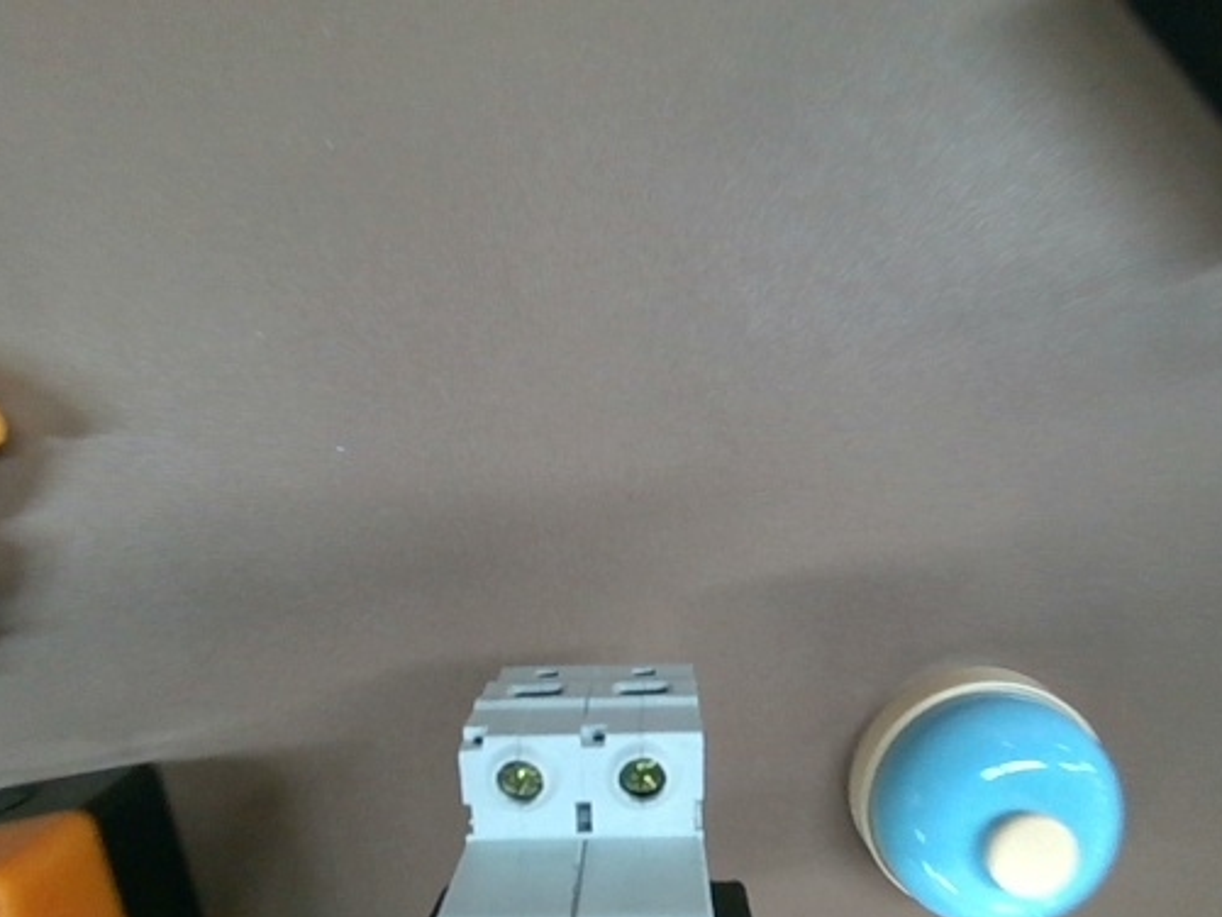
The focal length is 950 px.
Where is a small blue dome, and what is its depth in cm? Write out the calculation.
Pixel: (986, 796)
Edge pixels: (885, 705), (1091, 895)
Span in pixels = √((1091 − 885)² + (895 − 705)²) = 280 px
Physical span ≈ 6.3 cm
Distance = focal length × physical span ÷ span in pixels = 950 × 6.3 ÷ 280 = 21.4 cm
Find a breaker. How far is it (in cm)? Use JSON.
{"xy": [586, 915], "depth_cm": 11.8}
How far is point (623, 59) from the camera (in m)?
0.21
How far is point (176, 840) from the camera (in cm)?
24.6
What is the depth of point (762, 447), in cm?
23.2
